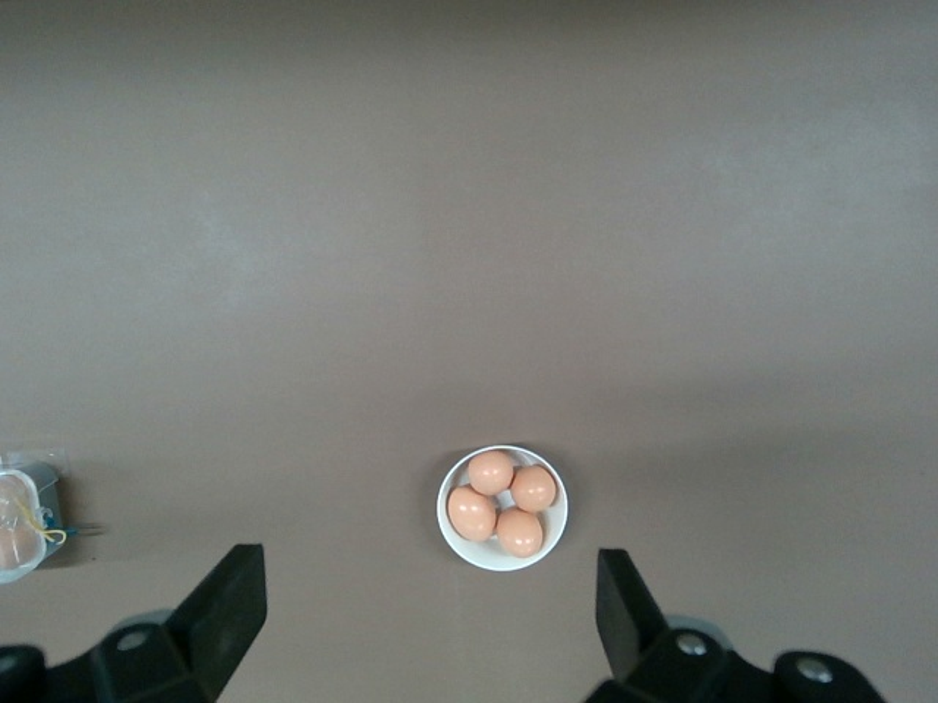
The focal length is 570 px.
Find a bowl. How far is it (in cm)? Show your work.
Location: (447, 532)
Edge pixels: (436, 508), (569, 508)
Size in pixels = 569 - 436 = 133 px
Real size ≈ 12.3 cm
Depth = focal length * real size / size in pixels = 570 * 12.3 / 133 = 52.7 cm
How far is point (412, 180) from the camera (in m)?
0.53
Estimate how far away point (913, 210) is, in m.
0.53
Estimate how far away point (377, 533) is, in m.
0.57
